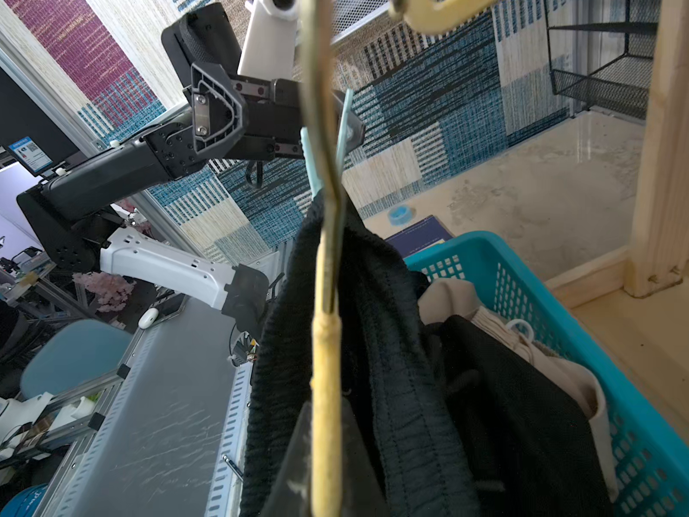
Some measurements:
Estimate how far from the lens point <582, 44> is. Depth: 0.598 m.
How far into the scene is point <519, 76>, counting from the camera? It's 0.661 m away.
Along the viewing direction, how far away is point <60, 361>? Looks like 1.139 m.
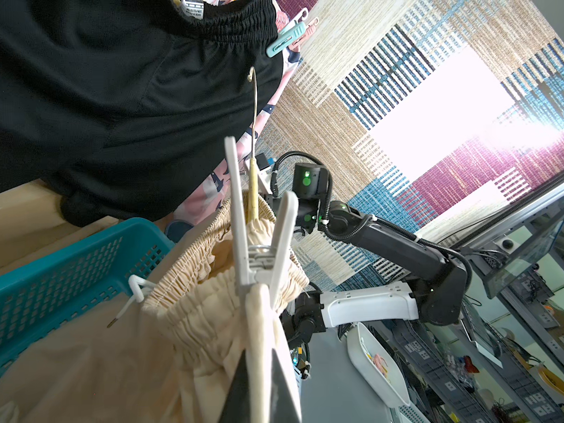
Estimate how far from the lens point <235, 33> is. Depth: 0.267 m.
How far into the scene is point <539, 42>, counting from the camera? It's 0.613 m away.
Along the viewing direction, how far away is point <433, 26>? Looks like 0.626 m.
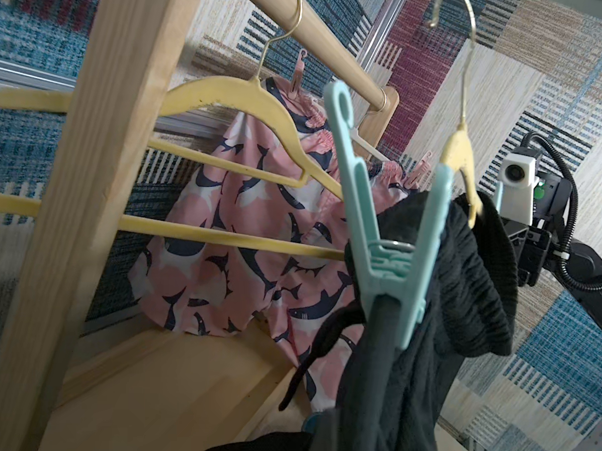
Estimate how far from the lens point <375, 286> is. Depth: 0.103 m.
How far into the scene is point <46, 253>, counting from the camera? It's 0.229 m away.
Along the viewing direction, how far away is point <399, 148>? Looks like 0.824 m.
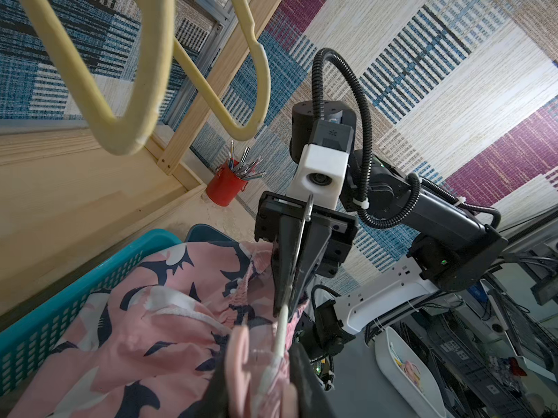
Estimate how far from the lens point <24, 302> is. Depth: 0.248 m.
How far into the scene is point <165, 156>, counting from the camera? It's 0.575 m away.
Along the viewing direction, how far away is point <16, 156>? Looks like 0.354 m.
